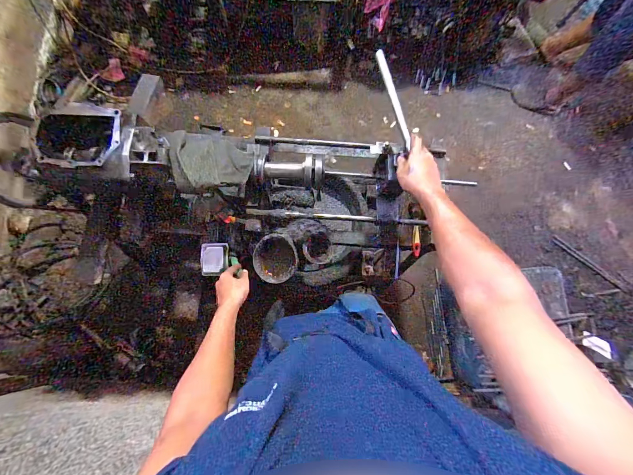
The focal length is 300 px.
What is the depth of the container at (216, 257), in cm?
80.0
